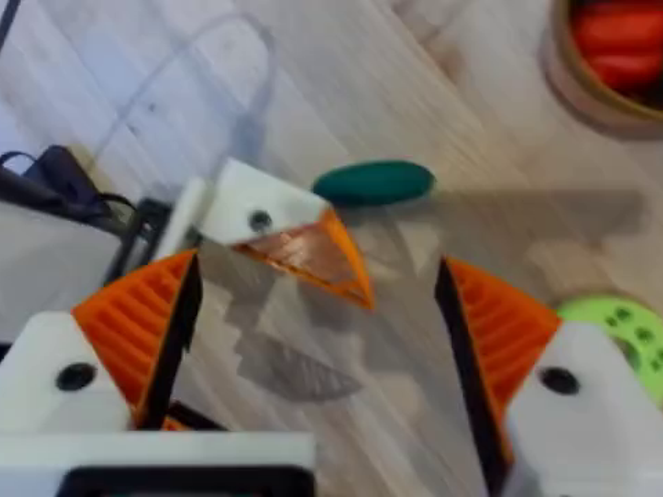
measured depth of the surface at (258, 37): 40.3 cm
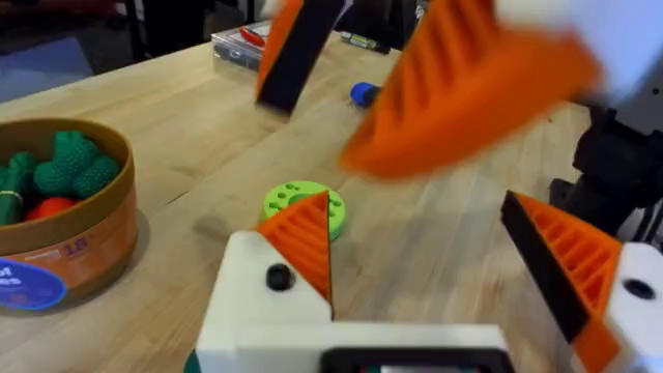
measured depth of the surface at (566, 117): 75.8 cm
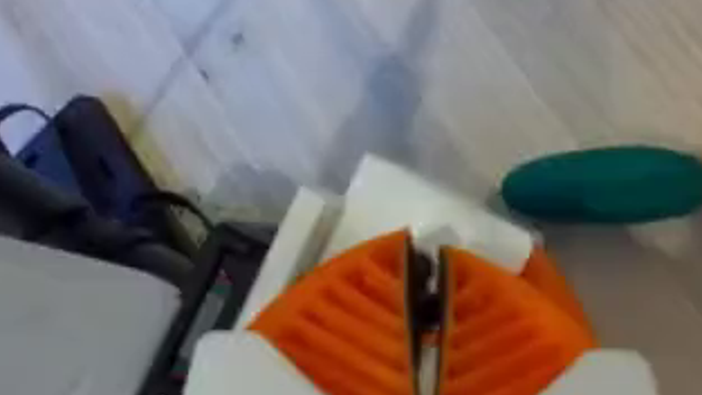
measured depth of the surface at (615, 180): 33.4 cm
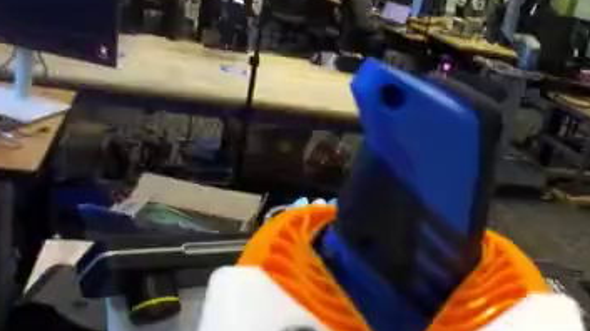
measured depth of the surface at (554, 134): 444.1 cm
